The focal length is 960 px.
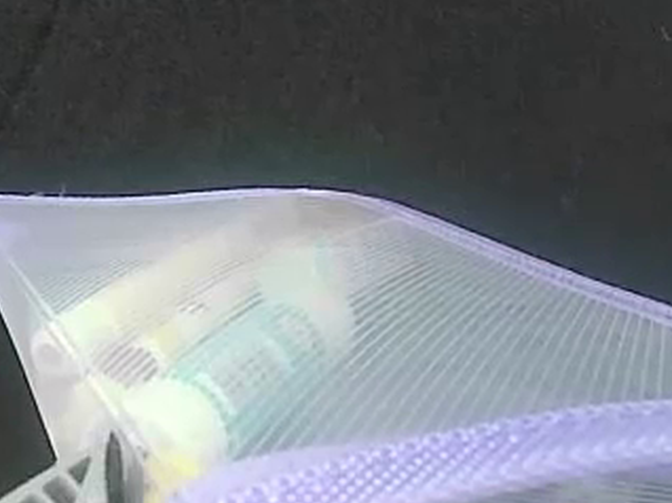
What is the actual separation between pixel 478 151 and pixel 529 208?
2.5 centimetres

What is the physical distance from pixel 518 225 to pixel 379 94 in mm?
61

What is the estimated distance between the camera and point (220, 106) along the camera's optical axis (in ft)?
0.959

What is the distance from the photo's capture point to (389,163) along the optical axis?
0.307 m

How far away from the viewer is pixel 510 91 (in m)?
0.326

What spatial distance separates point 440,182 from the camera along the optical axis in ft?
1.024

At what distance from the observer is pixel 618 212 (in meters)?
0.332

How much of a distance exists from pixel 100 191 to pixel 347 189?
7.6cm

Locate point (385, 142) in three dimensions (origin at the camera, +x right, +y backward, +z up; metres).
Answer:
(0.015, -0.308, 0.034)

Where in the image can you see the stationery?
[227,360]

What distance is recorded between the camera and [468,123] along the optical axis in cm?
31.9

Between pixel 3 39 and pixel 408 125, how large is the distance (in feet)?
0.416

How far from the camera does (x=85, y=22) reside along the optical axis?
28.3cm

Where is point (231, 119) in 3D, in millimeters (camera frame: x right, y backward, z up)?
(-32, -293, 40)

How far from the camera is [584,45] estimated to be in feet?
1.110
